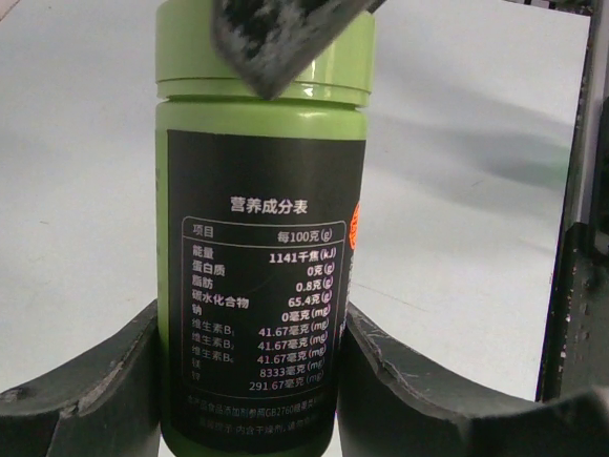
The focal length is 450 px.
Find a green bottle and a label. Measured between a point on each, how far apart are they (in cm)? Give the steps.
Green bottle: pixel (258, 160), depth ≈ 8.5 cm
Label: pixel (261, 191), depth ≈ 8.7 cm
Difference across the image ≈ 0.6 cm
Depth difference = 8.7 - 8.5 = 0.2 cm
Distance = √(difference across the image² + depth difference²) = √(0.6² + 0.2²) = 0.6 cm
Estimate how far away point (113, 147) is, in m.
0.486
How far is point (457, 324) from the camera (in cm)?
38.1
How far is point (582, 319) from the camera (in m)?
0.374
